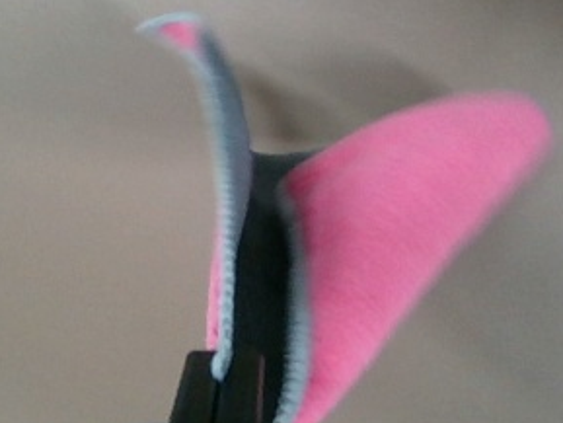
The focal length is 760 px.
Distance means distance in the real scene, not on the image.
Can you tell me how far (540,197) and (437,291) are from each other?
8.2 cm

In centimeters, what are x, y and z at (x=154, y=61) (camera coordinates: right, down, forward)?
(-7.5, -8.9, 43.8)

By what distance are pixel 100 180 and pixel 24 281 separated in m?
0.080

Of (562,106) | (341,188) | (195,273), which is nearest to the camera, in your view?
(341,188)

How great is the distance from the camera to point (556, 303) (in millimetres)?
454

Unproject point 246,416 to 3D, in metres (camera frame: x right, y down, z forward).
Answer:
(-0.006, 0.036, 0.137)

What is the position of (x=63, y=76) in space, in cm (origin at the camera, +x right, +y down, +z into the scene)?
(-13.0, -8.0, 44.3)

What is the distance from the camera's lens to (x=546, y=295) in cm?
45.3

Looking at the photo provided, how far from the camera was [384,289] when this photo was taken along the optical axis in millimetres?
245

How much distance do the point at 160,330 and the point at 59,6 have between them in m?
0.204

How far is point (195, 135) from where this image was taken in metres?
0.446

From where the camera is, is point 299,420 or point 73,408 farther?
point 73,408

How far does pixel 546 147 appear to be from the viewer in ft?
1.423

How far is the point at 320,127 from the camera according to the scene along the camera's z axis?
0.440m

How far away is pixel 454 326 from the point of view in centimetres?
46.0

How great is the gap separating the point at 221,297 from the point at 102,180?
0.988ft

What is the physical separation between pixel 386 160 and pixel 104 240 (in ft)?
0.716

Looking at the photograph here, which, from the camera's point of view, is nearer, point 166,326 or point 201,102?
point 201,102

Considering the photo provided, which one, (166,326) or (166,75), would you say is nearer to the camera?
(166,75)

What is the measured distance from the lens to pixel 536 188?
0.441m

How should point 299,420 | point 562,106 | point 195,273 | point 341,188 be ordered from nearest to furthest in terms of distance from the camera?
point 299,420 < point 341,188 < point 562,106 < point 195,273

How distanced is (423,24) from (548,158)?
106 mm

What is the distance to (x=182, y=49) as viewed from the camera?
16.71 inches
